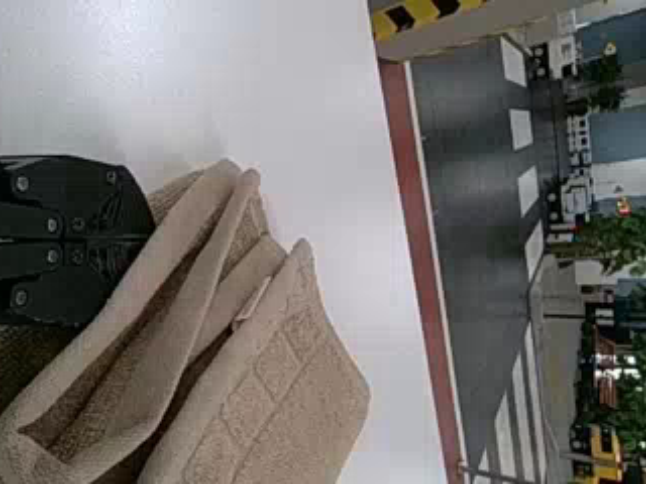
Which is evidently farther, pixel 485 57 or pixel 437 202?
pixel 485 57

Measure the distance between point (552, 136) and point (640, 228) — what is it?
3.021 meters

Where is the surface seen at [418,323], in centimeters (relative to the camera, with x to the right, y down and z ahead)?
(10.8, 9.3, 50.3)

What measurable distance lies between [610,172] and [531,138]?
6737 mm

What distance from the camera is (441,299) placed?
10.216 ft

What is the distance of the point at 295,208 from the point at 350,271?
0.090m

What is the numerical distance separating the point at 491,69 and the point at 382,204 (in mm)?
5556

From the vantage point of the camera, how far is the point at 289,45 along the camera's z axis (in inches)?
13.03

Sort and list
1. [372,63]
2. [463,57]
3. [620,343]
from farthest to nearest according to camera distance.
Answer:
[620,343]
[463,57]
[372,63]

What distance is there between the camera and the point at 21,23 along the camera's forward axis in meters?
0.179

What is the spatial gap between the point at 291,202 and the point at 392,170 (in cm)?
18.3

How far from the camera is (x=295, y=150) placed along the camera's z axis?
0.331m

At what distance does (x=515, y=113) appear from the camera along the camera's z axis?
645.6cm

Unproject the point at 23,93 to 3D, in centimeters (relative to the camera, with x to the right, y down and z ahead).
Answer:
(-12.9, -6.4, 18.0)

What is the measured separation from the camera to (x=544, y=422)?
6.362 meters

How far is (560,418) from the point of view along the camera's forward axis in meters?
7.616

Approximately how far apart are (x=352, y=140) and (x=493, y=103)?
17.663ft

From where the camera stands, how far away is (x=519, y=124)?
264.58 inches

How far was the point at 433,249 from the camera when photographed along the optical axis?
3.030m

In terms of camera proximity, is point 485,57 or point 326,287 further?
point 485,57

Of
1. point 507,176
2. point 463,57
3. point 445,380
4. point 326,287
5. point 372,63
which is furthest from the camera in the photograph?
point 507,176

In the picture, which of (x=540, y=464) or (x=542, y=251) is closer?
(x=540, y=464)

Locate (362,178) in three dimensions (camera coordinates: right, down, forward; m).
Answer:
(0.036, -0.060, 0.414)
